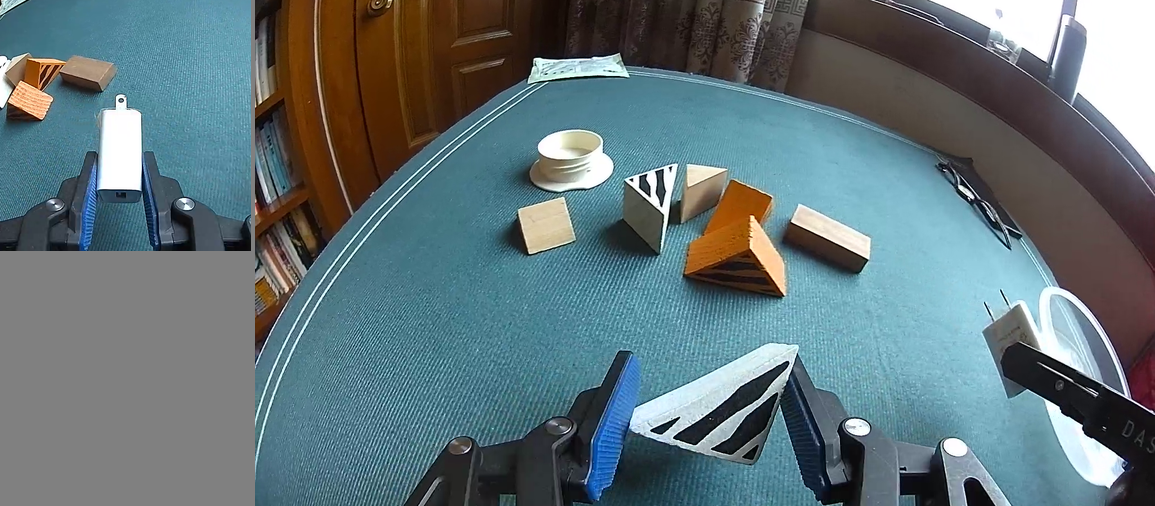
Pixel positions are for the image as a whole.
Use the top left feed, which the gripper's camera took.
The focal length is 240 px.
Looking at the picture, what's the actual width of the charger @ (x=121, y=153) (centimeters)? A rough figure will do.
About 2 cm across.
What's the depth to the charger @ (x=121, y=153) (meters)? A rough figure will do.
0.11 m, roughly.
